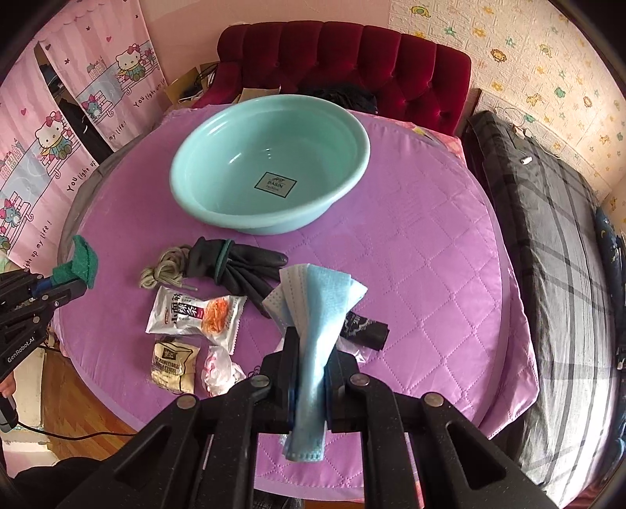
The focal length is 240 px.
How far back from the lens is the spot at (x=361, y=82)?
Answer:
32.7 in
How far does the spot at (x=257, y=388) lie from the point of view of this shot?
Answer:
2.8 in
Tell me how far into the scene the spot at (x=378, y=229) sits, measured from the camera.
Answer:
12.8 in
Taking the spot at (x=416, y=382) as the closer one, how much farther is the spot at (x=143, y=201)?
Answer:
5.0 in
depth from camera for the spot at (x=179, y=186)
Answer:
10.2 in
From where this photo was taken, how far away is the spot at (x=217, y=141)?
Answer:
13.3 in
